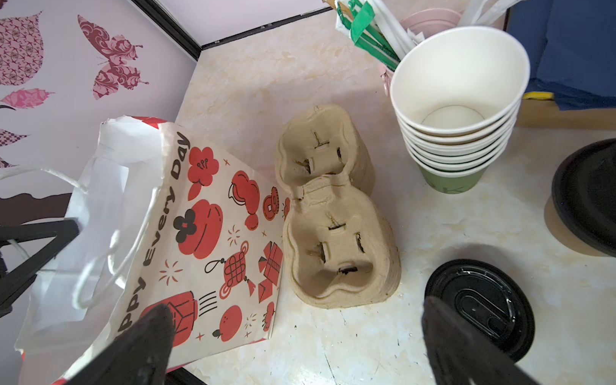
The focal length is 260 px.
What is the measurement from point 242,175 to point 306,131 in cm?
9.9

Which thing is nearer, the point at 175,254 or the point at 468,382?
the point at 468,382

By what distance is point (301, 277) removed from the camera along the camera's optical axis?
10.72 inches

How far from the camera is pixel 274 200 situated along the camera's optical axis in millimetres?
386

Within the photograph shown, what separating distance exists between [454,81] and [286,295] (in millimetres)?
342

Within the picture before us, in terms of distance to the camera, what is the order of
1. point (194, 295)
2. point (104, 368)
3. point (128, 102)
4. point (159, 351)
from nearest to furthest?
point (104, 368) → point (159, 351) → point (194, 295) → point (128, 102)

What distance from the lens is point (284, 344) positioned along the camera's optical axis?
388mm

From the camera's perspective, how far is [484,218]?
0.322 meters

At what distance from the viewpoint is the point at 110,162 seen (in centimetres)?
25.8

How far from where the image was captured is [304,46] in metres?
0.560

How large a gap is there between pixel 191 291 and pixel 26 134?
558 millimetres

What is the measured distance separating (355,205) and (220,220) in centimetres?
14.6

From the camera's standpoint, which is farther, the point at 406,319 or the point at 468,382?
the point at 406,319

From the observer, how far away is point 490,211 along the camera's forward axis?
322mm

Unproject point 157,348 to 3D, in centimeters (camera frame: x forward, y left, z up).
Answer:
(8.7, 5.1, -4.8)

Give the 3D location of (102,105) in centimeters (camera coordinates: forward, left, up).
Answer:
(59.5, 51.0, 20.1)

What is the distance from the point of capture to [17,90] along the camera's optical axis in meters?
0.468
